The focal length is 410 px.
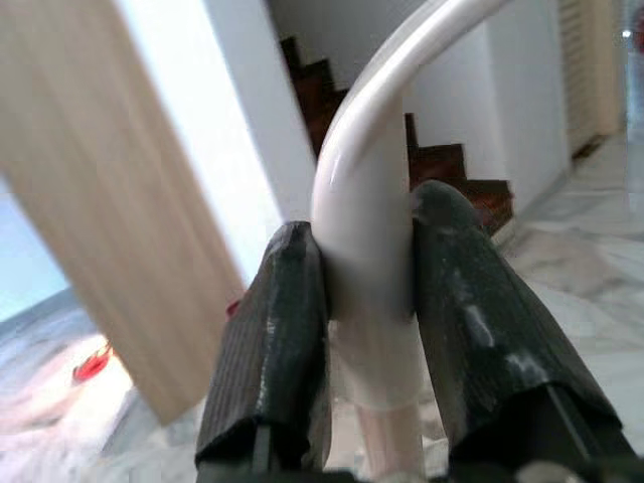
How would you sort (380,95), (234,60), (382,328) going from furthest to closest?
1. (234,60)
2. (382,328)
3. (380,95)

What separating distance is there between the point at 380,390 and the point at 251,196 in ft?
3.063

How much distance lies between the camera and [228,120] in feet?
3.012

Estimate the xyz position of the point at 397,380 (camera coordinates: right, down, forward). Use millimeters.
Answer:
(18, 35, 98)

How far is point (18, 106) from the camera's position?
954mm

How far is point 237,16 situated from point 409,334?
92.3 cm

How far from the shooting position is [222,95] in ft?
2.921

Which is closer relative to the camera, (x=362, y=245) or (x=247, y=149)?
(x=362, y=245)

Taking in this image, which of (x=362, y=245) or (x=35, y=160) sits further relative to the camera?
(x=35, y=160)

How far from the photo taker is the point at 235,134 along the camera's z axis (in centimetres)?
91.9

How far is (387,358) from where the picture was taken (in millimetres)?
93

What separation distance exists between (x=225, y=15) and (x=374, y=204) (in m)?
0.913

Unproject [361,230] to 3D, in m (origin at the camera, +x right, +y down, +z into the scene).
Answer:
(0.007, -0.001, 0.076)

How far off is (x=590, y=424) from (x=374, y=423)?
0.161ft

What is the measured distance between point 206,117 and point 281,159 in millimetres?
228

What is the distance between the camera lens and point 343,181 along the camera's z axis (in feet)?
0.235

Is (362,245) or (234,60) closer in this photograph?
(362,245)

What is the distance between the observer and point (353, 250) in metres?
0.078

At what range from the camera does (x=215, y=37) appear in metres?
0.832

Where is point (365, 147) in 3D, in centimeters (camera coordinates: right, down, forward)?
(0.7, -1.5, 6.8)

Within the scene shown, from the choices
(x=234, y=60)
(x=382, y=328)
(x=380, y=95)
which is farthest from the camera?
(x=234, y=60)

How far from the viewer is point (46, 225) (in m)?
1.014

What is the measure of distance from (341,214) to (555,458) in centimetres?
6.5
